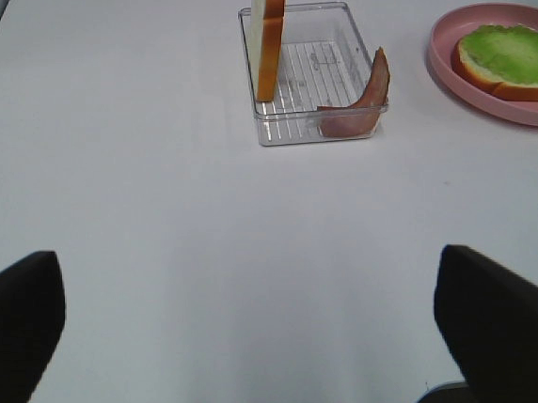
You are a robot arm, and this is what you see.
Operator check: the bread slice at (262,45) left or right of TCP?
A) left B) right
B

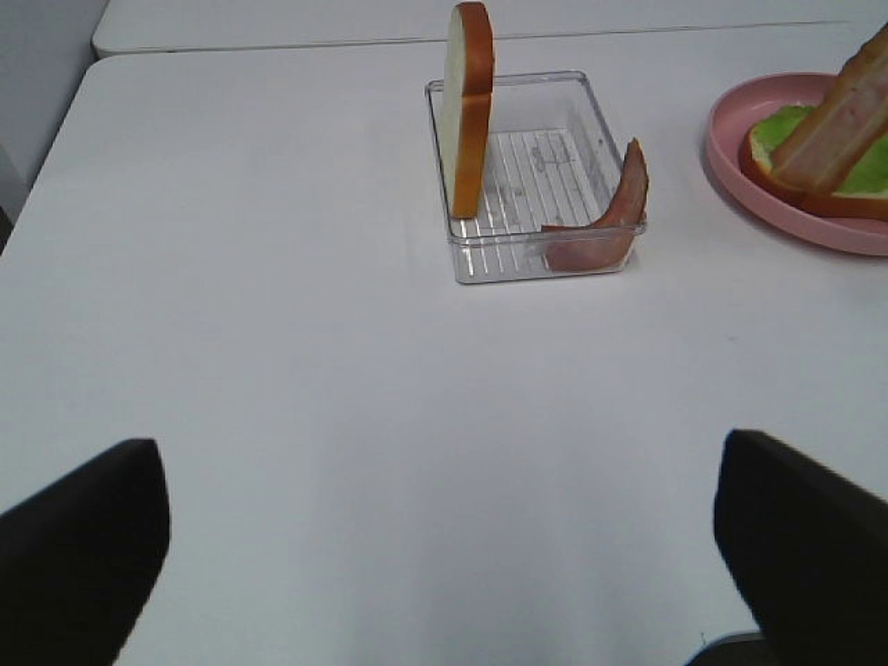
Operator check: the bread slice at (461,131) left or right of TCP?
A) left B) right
B

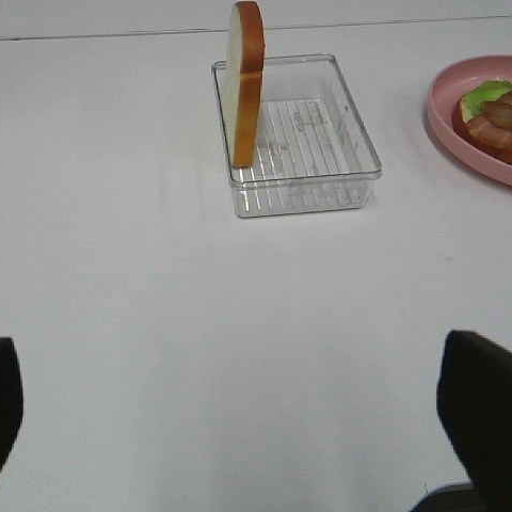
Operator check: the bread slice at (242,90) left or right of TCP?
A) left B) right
B

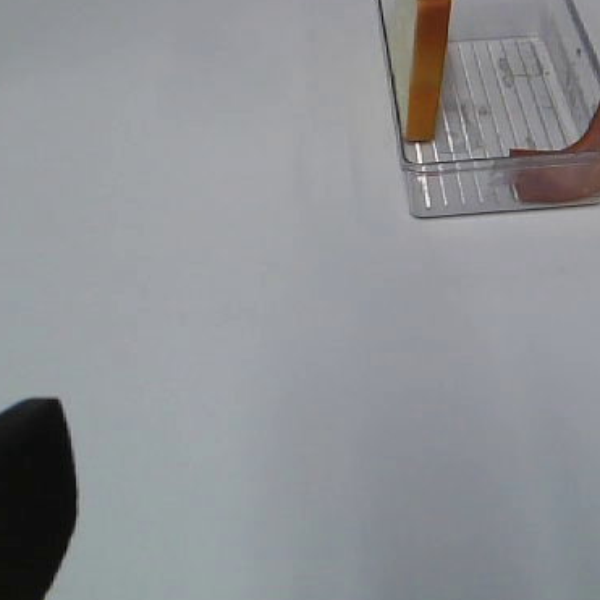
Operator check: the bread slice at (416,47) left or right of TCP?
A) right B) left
A

